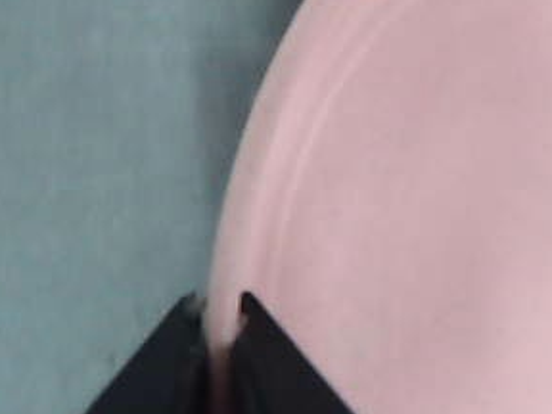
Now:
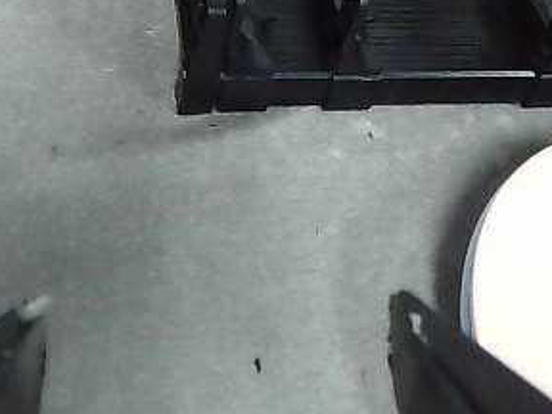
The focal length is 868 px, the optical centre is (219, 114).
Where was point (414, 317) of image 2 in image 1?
on the gripper
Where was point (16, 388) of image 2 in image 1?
on the gripper
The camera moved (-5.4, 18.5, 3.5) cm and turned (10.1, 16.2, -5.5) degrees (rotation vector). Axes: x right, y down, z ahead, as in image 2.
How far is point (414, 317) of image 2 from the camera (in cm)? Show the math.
Match in image 1: it moves with the camera, so can't triangulate
Depth by eye ~ 11.2 cm
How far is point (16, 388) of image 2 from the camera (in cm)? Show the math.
Match in image 1: it moves with the camera, so can't triangulate
Depth by eye ~ 10.6 cm
